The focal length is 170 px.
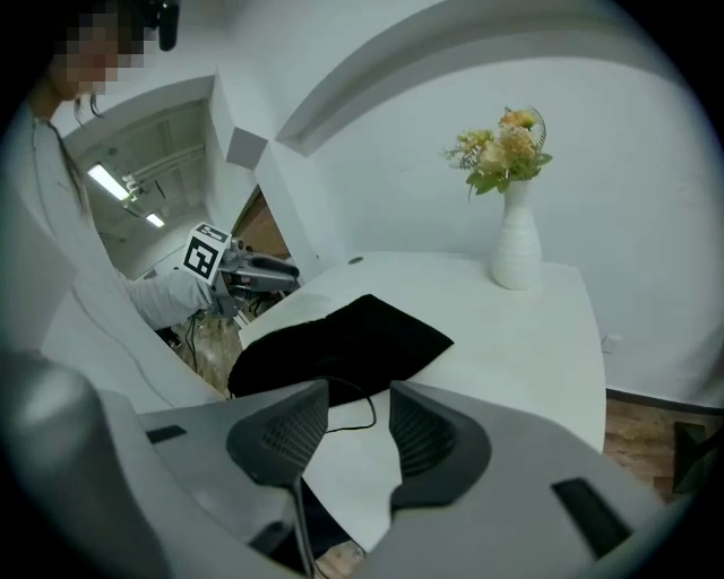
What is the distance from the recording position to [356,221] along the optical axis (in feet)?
2.96

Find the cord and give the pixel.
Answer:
[373, 411]

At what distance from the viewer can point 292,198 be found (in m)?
0.84

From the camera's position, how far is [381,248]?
2.975 feet

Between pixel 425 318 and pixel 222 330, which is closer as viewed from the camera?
pixel 425 318

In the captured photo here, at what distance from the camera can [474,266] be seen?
0.39 m

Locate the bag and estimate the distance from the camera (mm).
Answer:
[339,339], 323 mm

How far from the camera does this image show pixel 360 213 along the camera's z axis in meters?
0.85

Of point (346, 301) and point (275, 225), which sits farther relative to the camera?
point (275, 225)

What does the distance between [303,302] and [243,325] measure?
119.1 centimetres

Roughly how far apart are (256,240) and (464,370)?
2.88 m

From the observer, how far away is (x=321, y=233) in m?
1.01

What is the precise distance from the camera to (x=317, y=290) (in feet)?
1.87

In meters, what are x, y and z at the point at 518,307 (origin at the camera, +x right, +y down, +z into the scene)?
(0.281, 0.023, 0.240)

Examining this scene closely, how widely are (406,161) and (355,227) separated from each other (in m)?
0.46

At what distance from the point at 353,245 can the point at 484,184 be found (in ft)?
2.85

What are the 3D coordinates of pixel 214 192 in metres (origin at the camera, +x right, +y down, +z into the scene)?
(-2.591, -1.790, 2.188)

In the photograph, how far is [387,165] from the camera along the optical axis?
1.992 feet

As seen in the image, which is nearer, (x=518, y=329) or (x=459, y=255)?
(x=518, y=329)
